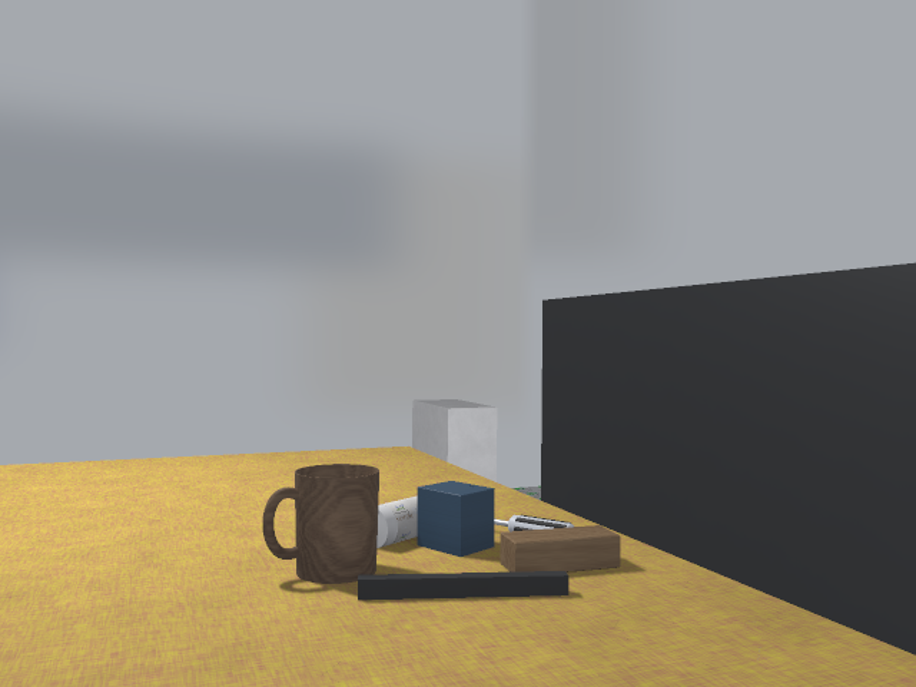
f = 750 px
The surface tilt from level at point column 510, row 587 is 90 degrees.
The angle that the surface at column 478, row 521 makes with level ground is 90 degrees.
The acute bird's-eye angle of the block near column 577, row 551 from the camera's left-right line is 17 degrees.
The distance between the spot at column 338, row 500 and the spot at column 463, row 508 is 5.7 inches.
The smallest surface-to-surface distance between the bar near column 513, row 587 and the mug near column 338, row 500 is 1.3 inches.
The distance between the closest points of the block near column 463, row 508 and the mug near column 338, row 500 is 3.0 inches.
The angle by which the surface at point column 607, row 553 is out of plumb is 0 degrees.
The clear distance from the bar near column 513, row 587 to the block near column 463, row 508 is 4.1 inches.
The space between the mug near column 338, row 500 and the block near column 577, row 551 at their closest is 4.7 inches.
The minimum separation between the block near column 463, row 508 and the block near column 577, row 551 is 1.7 inches.
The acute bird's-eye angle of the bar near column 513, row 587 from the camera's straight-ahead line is 85 degrees.
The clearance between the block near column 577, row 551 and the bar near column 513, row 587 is 1.5 inches.
